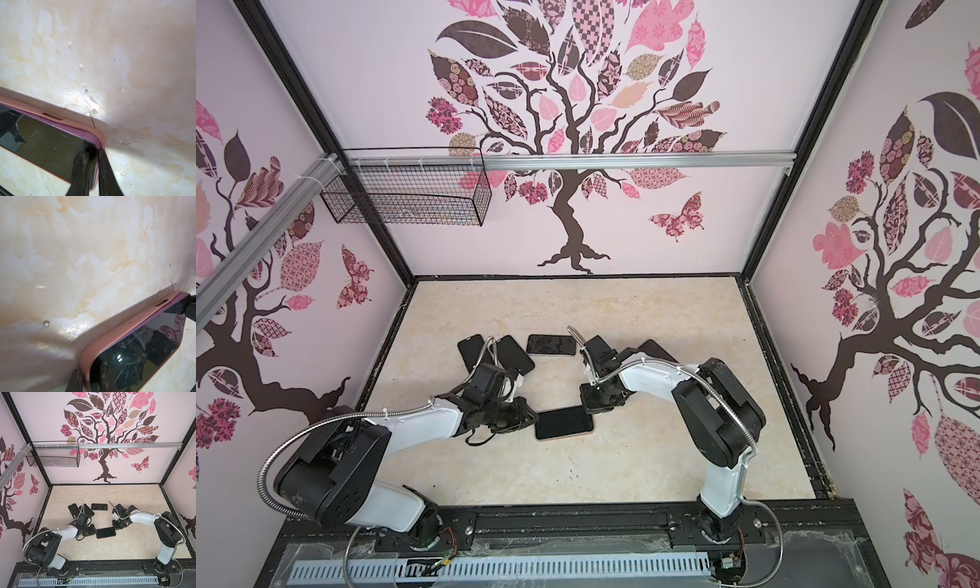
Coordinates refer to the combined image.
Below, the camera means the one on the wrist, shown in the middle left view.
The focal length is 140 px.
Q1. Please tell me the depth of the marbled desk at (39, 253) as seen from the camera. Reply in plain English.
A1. 6.8 cm or so.

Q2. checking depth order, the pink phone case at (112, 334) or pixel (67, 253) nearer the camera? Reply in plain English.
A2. Pixel (67, 253) is closest.

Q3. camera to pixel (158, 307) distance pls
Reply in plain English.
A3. 13.5 cm.

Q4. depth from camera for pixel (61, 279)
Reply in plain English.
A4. 7.7 cm, roughly.

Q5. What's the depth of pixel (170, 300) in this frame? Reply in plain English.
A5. The depth is 14.8 cm.

